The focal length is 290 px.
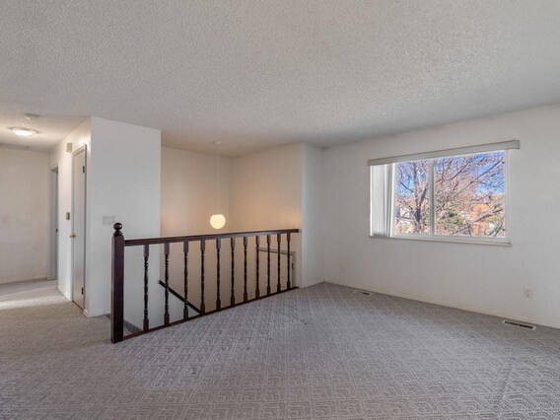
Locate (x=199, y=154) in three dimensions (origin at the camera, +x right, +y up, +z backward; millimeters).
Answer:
(-1656, 1157, -6035)

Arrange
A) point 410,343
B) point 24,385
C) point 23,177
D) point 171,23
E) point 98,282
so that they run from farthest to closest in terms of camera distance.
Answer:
point 23,177, point 98,282, point 410,343, point 24,385, point 171,23

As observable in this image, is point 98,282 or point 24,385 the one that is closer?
point 24,385

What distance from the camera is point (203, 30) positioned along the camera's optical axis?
194 cm

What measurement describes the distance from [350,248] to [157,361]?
134 inches

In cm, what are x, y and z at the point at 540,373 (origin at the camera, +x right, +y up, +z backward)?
(210, -131, -221)

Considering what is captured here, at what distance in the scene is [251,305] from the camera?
396cm

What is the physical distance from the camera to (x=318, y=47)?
211cm

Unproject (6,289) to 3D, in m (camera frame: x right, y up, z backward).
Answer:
(-4.63, -1.35, -5.07)

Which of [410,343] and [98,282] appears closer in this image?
[410,343]

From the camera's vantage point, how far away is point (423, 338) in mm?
2868

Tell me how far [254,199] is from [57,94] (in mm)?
3459

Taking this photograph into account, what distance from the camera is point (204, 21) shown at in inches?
73.1

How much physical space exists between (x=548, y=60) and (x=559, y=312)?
2650 millimetres

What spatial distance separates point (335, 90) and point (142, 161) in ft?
9.30

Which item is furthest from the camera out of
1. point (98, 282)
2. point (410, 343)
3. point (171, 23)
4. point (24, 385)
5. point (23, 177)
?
point (23, 177)

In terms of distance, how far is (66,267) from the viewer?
4568mm

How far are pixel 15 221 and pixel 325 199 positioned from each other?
228 inches

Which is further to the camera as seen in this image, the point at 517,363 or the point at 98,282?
the point at 98,282

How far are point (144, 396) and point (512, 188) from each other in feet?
14.1

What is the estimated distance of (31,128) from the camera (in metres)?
4.20

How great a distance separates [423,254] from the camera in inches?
161

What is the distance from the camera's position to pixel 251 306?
3.92 meters
